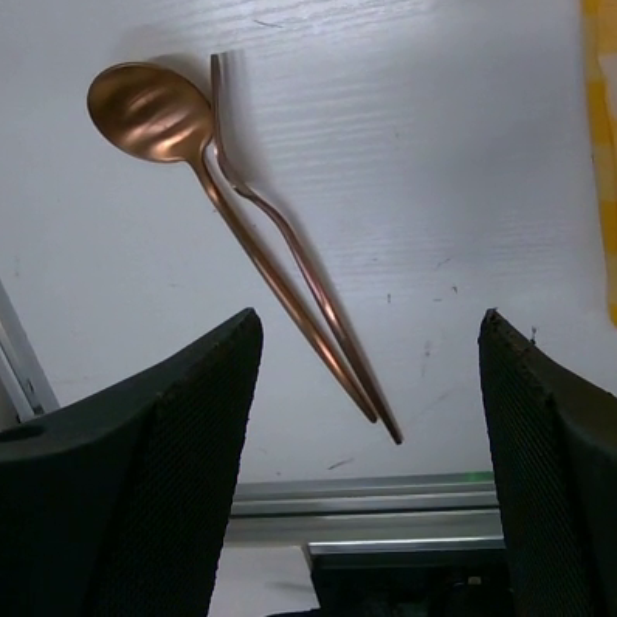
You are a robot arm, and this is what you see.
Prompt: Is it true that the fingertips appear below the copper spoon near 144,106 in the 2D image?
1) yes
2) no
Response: 1

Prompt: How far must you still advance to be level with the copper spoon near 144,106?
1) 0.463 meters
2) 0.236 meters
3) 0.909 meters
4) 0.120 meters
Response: 4

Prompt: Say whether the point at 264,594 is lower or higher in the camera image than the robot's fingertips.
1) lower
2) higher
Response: 1

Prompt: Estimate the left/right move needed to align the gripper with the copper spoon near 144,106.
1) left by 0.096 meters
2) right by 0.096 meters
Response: 1

